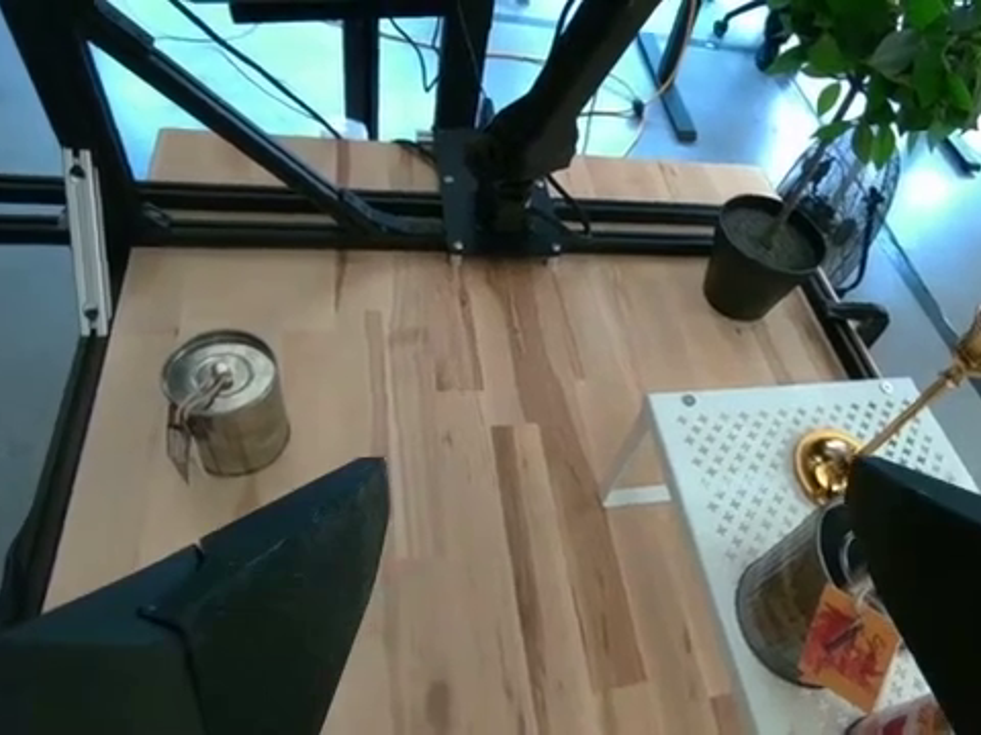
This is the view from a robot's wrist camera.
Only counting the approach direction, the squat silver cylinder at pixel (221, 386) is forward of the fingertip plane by 13 inches.
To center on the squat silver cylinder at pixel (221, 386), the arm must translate left.
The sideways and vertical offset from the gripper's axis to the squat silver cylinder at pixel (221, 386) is 10 inches left and 5 inches down.
